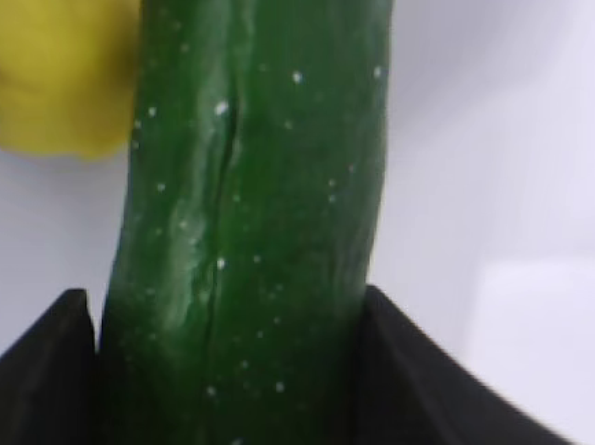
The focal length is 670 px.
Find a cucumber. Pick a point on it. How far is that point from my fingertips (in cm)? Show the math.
Where the fingertips would meet: at (217, 333), depth ~ 12.1 cm
Cucumber: at (259, 151), depth ~ 9.1 cm
Forward = object depth - fingertip depth = 9.1 - 12.1 = -3.0 cm
Right of the fingertips ~ 0.6 cm
Down from the fingertips ~ -3.1 cm
Distance = sqrt(forward**2 + right**2 + down**2) = sqrt((-3.0)**2 + 0.6**2 + (-3.1)**2) = 4.4 cm
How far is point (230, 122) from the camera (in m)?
0.090
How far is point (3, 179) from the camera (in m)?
0.172
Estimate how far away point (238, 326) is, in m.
0.094
